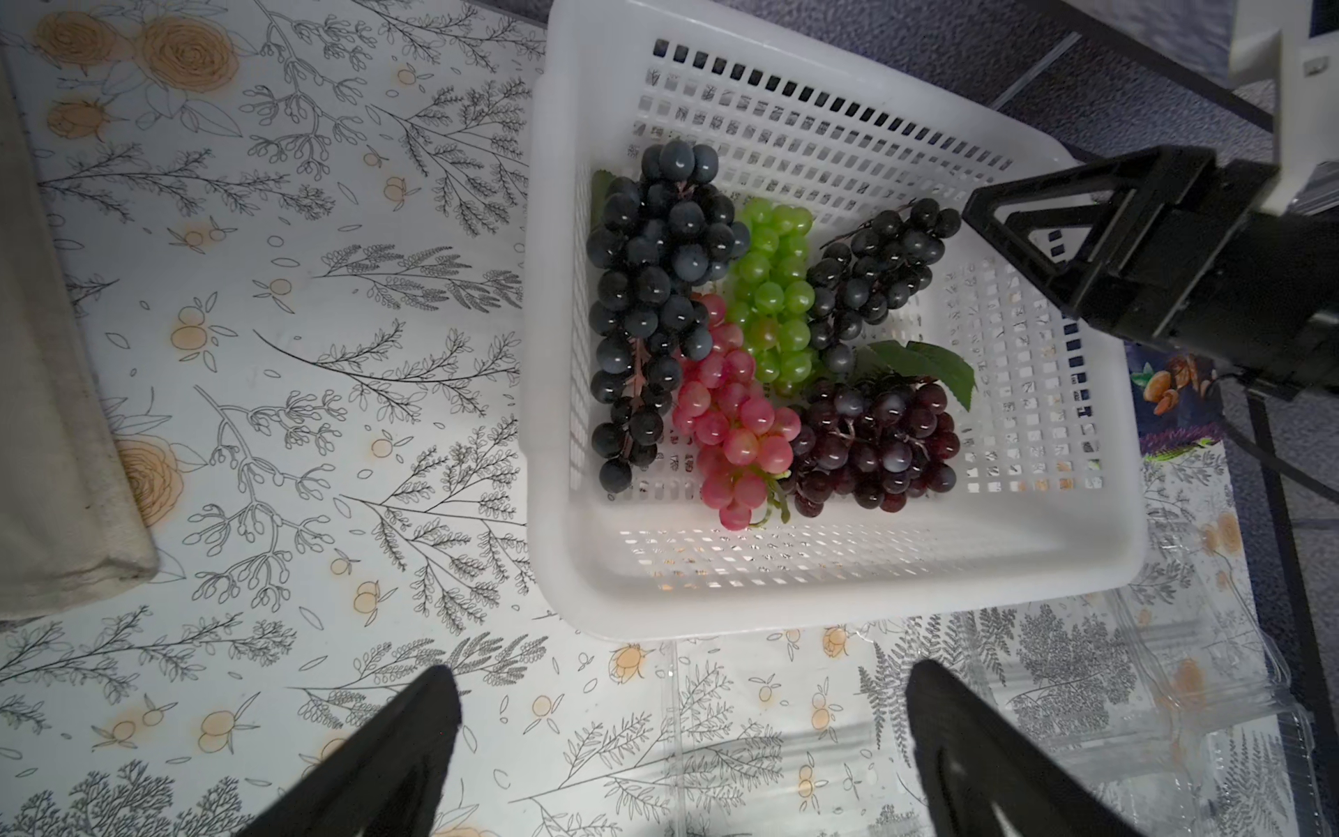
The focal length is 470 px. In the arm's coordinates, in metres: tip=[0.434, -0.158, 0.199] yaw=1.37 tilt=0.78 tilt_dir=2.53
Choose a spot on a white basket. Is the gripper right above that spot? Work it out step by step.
White basket: pixel (834, 134)
Going straight down, the gripper lands at: (598, 621)
Offset right in the picture ≈ 0.139 m
Offset up in the picture ≈ 0.247 m
Picture right, in the arm's axes = (cos(yaw), sin(yaw)) = (cos(1.37), sin(1.37)) = (0.199, 0.980)
Picture up, in the arm's axes = (-sin(yaw), cos(yaw)) = (-0.980, 0.199)
Move = offset right * picture right + offset up * picture up = 0.139 * (0.199, 0.980) + 0.247 * (-0.980, 0.199) = (-0.214, 0.185) m
Target = tip + move = (0.434, -0.158) + (-0.214, 0.185) = (0.220, 0.027) m
Length of the move = sqrt((-0.214)^2 + 0.185^2) = 0.283 m
Lined up (within 0.02 m)? 0.283 >= 0.02, so no
